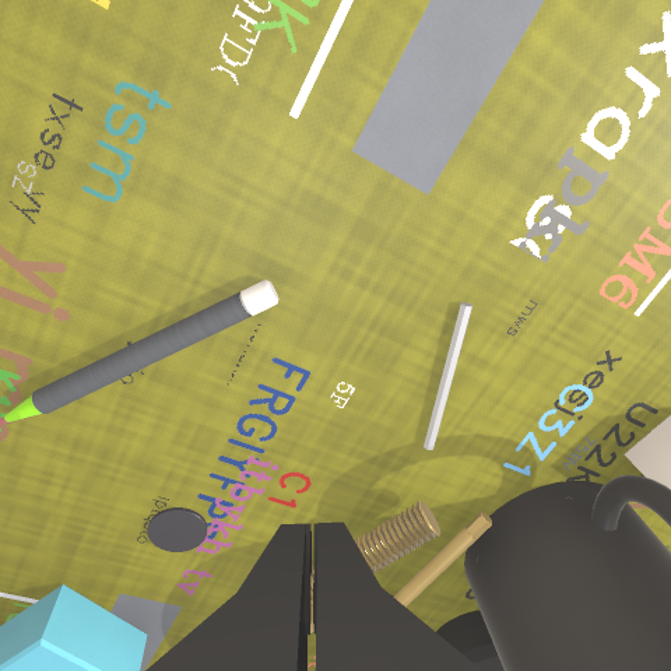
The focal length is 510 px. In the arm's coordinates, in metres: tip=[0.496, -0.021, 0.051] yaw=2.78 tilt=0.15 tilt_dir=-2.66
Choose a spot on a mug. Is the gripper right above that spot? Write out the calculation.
Mug: pixel (607, 583)
Spot straight below the gripper: (296, 379)
Offset right in the picture ≈ 0.107 m
Offset up in the picture ≈ -0.069 m
Picture right, in the arm's axes = (cos(yaw), sin(yaw)) = (cos(2.78), sin(2.78)) = (-0.935, 0.354)
Picture up, in the arm's axes = (-sin(yaw), cos(yaw)) = (-0.354, -0.935)
Move = offset right · picture right + offset up · picture up = 0.107 · (-0.935, 0.354) + (-0.069) · (-0.354, -0.935) = (-0.076, 0.102) m
Goal = tip + move = (0.496, -0.021) + (-0.076, 0.102) = (0.420, 0.081) m
Distance to move = √((-0.076)² + 0.102²) = 0.127 m
Lined up (within 0.02 m)? 0.127 ≥ 0.02, so no
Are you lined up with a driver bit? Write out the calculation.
Driver bit: pixel (448, 373)
Spot straight below the gripper: (296, 379)
Offset right in the picture ≈ 0.057 m
Offset up in the picture ≈ -0.001 m
Picture right, in the arm's axes = (cos(yaw), sin(yaw)) = (cos(2.78), sin(2.78)) = (-0.935, 0.354)
Picture up, in the arm's axes = (-sin(yaw), cos(yaw)) = (-0.354, -0.935)
Move = offset right · picture right + offset up · picture up = 0.057 · (-0.935, 0.354) + (-0.001) · (-0.354, -0.935) = (-0.053, 0.021) m
Goal = tip + move = (0.496, -0.021) + (-0.053, 0.021) = (0.443, 0.000) m
Distance to move = √((-0.053)² + 0.021²) = 0.057 m
Lined up (within 0.02 m)? 0.057 ≥ 0.02, so no
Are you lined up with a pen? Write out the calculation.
Pen: pixel (147, 351)
Spot straight below the gripper: (296, 379)
Offset right in the picture ≈ -0.049 m
Offset up in the picture ≈ 0.021 m
Picture right, in the arm's axes = (cos(yaw), sin(yaw)) = (cos(2.78), sin(2.78)) = (-0.935, 0.354)
Picture up, in the arm's axes = (-sin(yaw), cos(yaw)) = (-0.354, -0.935)
Move = offset right · picture right + offset up · picture up = -0.049 · (-0.935, 0.354) + 0.021 · (-0.354, -0.935) = (0.038, -0.037) m
Goal = tip + move = (0.496, -0.021) + (0.038, -0.037) = (0.534, -0.058) m
Distance to move = √(0.038² + (-0.037)²) = 0.053 m
Lined up (within 0.02 m)? 0.053 ≥ 0.02, so no
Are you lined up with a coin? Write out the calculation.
Coin: pixel (176, 530)
Spot straight below the gripper: (296, 379)
Offset right in the picture ≈ -0.055 m
Offset up in the picture ≈ -0.068 m
Picture right, in the arm's axes = (cos(yaw), sin(yaw)) = (cos(2.78), sin(2.78)) = (-0.935, 0.354)
Picture up, in the arm's axes = (-sin(yaw), cos(yaw)) = (-0.354, -0.935)
Move = offset right · picture right + offset up · picture up = -0.055 · (-0.935, 0.354) + (-0.068) · (-0.354, -0.935) = (0.075, 0.044) m
Goal = tip + move = (0.496, -0.021) + (0.075, 0.044) = (0.571, 0.023) m
Distance to move = √(0.075² + 0.044²) = 0.087 m
Lined up (within 0.02 m)? 0.087 ≥ 0.02, so no
